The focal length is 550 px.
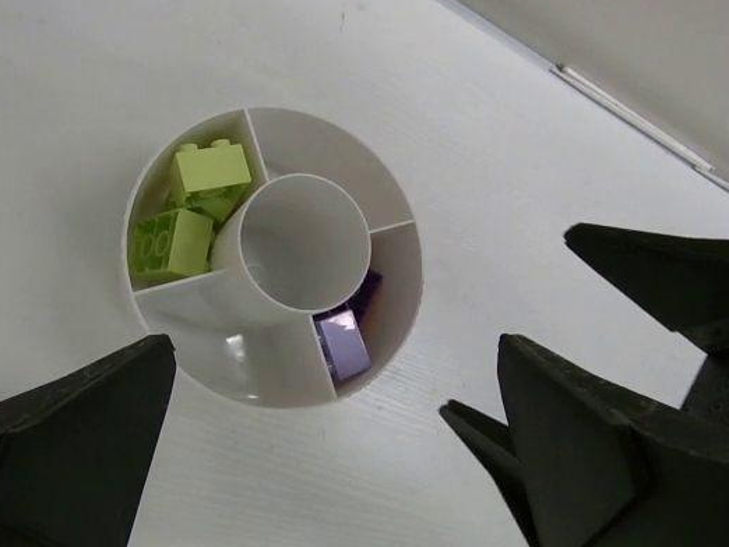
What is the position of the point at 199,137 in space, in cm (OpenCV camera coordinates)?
(-7.8, -6.4, 25.6)

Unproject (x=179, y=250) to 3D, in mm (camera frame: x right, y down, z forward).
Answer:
(-87, -11, 254)

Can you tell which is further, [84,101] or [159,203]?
[84,101]

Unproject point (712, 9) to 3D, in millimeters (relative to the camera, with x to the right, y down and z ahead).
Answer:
(278, -211, 443)

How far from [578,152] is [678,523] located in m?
0.480

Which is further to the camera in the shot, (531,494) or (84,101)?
(84,101)

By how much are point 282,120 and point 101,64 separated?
0.436ft

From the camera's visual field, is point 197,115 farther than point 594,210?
No

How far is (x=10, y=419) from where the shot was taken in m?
0.087

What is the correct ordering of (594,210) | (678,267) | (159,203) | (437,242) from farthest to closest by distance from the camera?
(594,210)
(437,242)
(159,203)
(678,267)

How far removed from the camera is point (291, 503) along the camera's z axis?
0.331 m

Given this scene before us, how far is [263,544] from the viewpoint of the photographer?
32.0 cm

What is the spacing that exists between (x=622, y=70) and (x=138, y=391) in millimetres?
546

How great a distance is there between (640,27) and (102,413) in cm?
52.7

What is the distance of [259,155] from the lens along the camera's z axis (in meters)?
0.259

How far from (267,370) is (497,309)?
0.195 meters

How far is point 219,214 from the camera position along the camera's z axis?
0.881ft

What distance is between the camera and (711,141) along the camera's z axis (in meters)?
0.587

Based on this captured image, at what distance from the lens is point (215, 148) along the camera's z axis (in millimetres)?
256

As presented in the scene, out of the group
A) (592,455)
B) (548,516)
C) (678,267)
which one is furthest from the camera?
(678,267)

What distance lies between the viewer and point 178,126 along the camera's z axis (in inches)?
13.38

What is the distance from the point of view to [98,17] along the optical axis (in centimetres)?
32.9

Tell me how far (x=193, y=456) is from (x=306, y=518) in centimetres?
8.1
